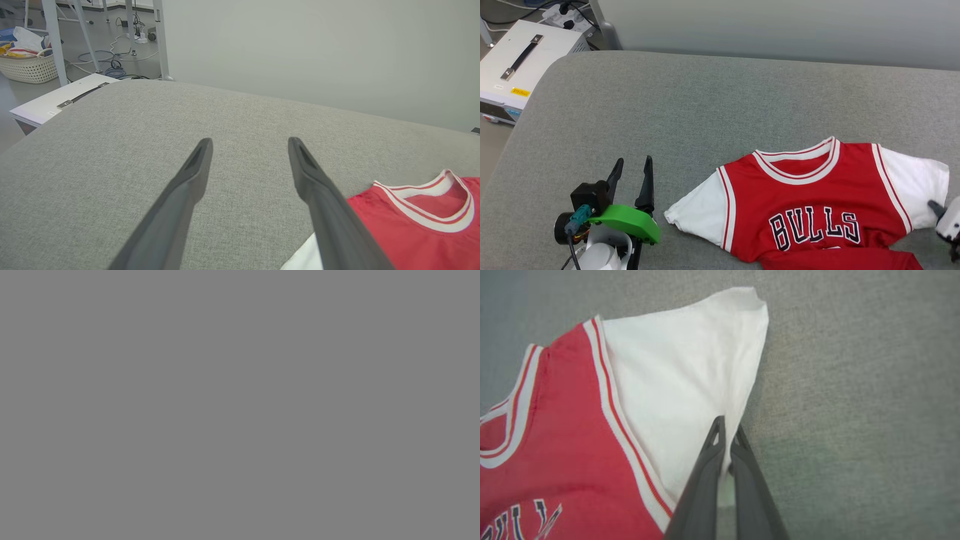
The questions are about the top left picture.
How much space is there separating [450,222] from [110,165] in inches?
16.88

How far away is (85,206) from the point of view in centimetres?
19.5

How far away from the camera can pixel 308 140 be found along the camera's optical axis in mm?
311

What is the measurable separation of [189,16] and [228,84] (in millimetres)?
234

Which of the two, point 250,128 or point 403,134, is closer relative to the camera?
point 250,128

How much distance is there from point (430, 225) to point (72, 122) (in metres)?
0.51

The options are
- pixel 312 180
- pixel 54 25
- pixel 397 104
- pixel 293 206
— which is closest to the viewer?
pixel 312 180

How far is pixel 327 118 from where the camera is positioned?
0.38 meters

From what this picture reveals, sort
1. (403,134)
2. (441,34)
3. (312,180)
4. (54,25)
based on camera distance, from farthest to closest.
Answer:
(54,25) > (441,34) > (403,134) > (312,180)

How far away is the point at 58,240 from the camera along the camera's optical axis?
6.70 inches

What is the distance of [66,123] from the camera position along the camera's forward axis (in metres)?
0.30

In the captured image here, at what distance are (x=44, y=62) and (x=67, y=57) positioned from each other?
1.250ft

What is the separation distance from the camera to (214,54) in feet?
2.03

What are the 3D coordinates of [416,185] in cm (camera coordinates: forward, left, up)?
(26.3, -25.1, -7.3)

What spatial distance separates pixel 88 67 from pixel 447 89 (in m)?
1.74

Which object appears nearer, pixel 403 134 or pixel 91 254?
pixel 91 254

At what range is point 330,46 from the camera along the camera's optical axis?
21.59 inches

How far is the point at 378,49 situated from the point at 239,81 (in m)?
0.43

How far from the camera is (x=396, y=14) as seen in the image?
0.47 m

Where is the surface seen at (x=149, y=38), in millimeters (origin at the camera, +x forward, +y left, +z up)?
(1739, 837, 896)

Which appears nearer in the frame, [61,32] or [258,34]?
[258,34]

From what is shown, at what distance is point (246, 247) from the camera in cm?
18.5

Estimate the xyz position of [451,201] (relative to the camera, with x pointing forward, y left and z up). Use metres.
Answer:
(0.247, -0.293, -0.092)
